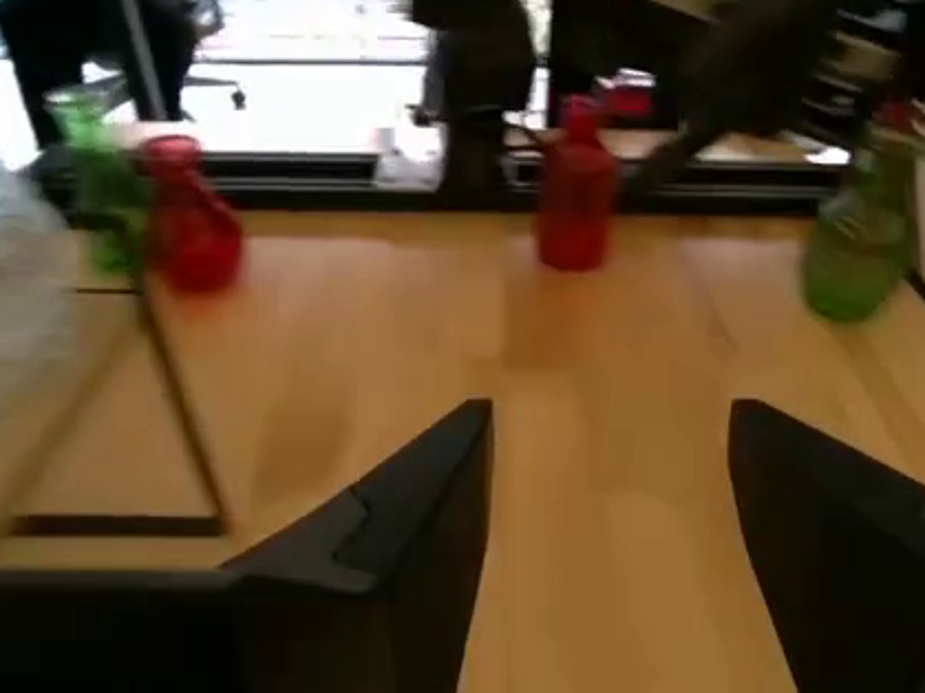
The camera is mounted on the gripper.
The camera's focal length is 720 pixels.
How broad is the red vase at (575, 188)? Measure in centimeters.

5.5 centimeters.

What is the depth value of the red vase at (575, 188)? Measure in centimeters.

52.1 centimeters.

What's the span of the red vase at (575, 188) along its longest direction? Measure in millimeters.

133 millimeters.

